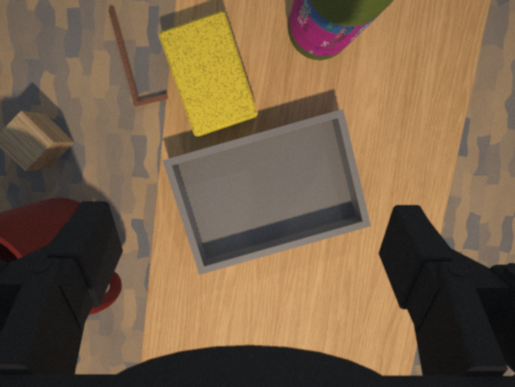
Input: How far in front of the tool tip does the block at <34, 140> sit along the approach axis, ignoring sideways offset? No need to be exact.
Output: 168 millimeters
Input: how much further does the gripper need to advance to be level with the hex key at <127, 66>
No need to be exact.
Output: 227 millimeters
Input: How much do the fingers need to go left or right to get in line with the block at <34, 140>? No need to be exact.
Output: left by 182 millimeters
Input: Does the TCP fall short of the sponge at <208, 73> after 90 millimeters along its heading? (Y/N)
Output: Y
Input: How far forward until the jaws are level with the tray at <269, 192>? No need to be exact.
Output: 177 millimeters
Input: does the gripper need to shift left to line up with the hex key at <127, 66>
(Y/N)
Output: Y
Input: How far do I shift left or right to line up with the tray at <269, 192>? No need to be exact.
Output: right by 14 millimeters
